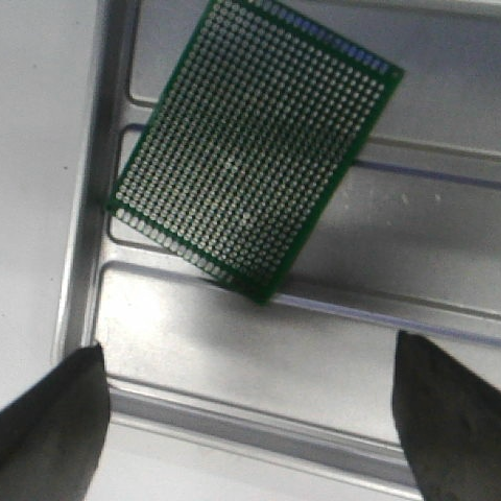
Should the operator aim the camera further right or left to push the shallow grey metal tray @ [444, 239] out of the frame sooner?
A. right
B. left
B. left
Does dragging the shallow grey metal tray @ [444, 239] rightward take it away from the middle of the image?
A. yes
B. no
A. yes
